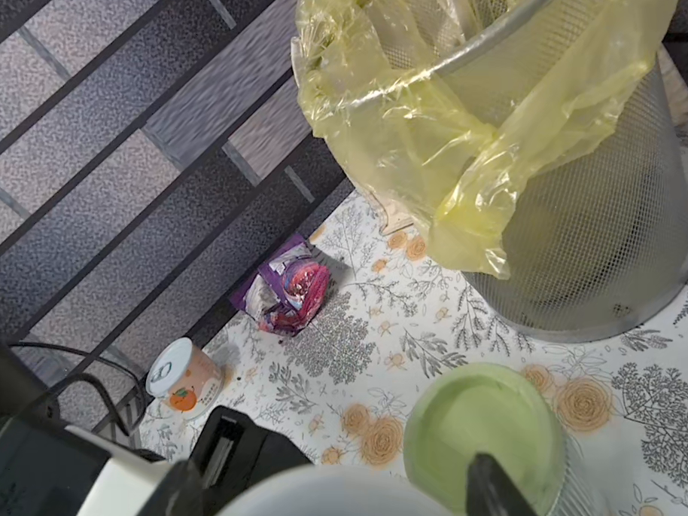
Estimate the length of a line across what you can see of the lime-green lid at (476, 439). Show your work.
True span ~ 8.0 cm
Edge pixels: (404, 440), (563, 439)
Apparent span = sqrt((563 - 404)**2 + (440 - 439)**2) = 159 px
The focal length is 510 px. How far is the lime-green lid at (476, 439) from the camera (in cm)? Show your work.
Distance from the camera = focal length * true span / apparent span = 510 * 8.0 / 159 = 25.7 cm
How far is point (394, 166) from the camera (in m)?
0.31
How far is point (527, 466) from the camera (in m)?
0.24
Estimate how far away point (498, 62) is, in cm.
25.8
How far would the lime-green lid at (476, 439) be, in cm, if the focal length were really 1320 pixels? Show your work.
Distance from the camera = focal length * true span / apparent span = 1320 * 8.0 / 159 = 66.4 cm
